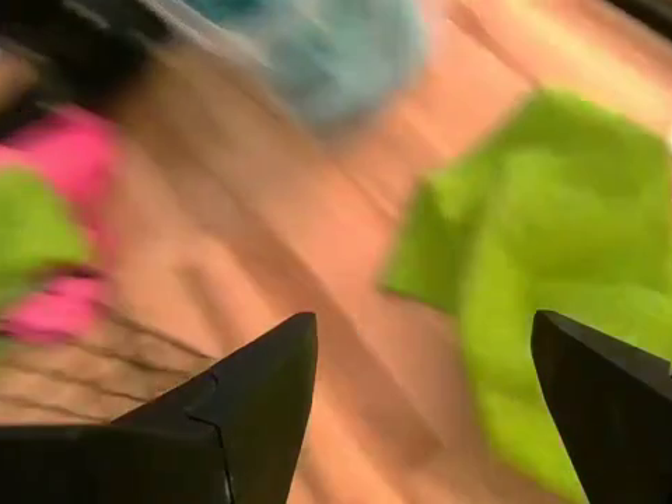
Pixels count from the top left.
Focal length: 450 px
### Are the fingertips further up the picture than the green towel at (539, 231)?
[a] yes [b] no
[b] no

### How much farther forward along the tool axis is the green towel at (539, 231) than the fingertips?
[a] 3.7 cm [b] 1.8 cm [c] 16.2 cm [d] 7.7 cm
[c] 16.2 cm

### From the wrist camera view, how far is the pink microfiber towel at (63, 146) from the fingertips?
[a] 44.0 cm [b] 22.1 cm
[a] 44.0 cm

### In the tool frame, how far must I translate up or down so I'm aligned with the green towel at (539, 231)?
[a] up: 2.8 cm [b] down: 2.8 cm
[b] down: 2.8 cm

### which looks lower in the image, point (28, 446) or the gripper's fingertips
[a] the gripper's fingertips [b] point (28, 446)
[b] point (28, 446)

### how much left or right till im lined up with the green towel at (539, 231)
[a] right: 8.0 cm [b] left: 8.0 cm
[a] right: 8.0 cm

